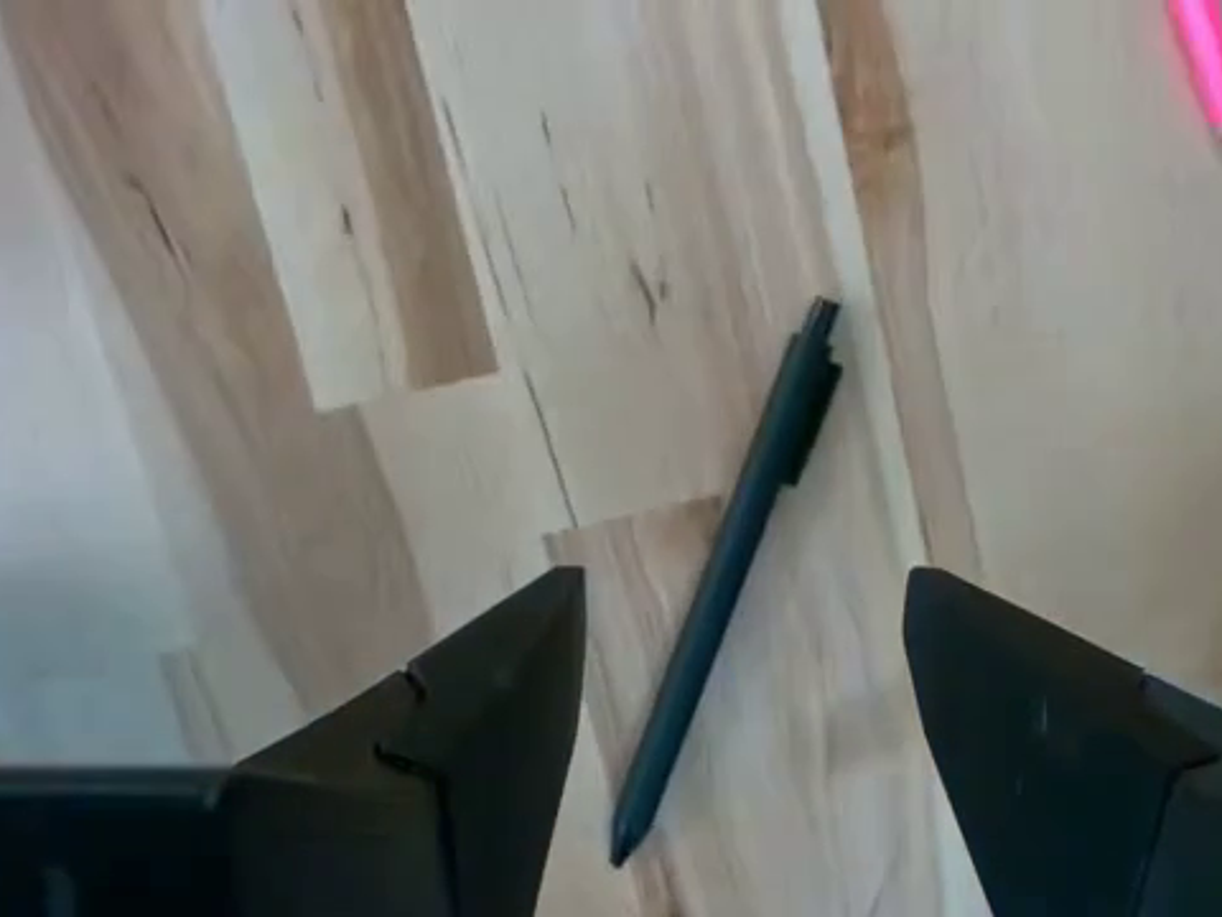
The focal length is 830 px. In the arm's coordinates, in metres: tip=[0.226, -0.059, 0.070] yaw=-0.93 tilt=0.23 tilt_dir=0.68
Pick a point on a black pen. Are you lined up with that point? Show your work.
Black pen: pixel (729, 584)
Spot straight below the gripper: (734, 507)
Gap right in the image ≈ -0.001 m
Gap up in the image ≈ -0.018 m
Image right, in the arm's axes = (cos(yaw), sin(yaw)) = (cos(-0.93), sin(-0.93)) = (0.598, -0.802)
Image up, in the arm's axes = (-sin(yaw), cos(yaw)) = (0.802, 0.598)
Move = gap right * image right + gap up * image up = -0.001 * (0.598, -0.802) + (-0.018) * (0.802, 0.598) = (-0.015, -0.010) m
Goal = tip + move = (0.226, -0.059) + (-0.015, -0.010) = (0.211, -0.069) m
Length of the move = sqrt((-0.015)^2 + (-0.010)^2) = 0.018 m
Lined up (within 0.02 m)? 0.018 < 0.02, so yes
